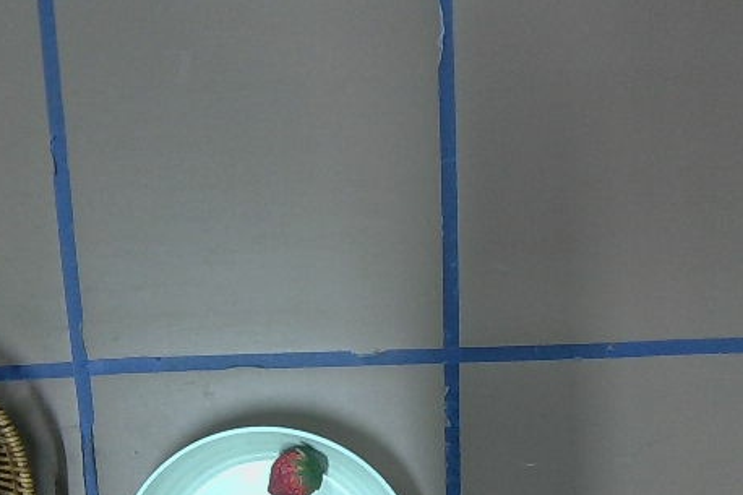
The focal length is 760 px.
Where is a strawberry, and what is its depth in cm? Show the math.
Position in the image: (297, 471)
Edge pixels: (273, 462), (319, 481)
Span in pixels = √((319 − 273)² + (481 − 462)²) = 50 px
True span ≈ 3.1 cm
Depth = focal length × true span ÷ span in pixels = 760 × 3.1 ÷ 50 = 47.1 cm
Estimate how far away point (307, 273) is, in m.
0.475
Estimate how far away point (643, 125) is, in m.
0.455
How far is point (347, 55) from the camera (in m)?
0.453
